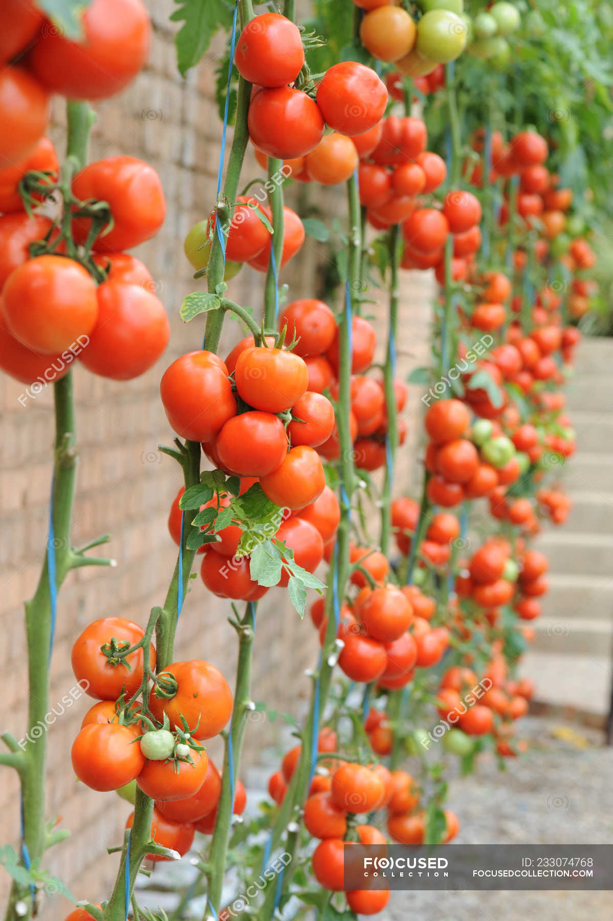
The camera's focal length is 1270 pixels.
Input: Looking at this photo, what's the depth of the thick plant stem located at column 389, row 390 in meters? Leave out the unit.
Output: 1.601
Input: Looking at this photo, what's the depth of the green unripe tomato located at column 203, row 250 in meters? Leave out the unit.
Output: 1.146
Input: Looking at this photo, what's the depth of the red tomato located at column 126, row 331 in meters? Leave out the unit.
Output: 0.797
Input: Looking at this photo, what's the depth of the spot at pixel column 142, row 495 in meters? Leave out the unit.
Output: 2.123
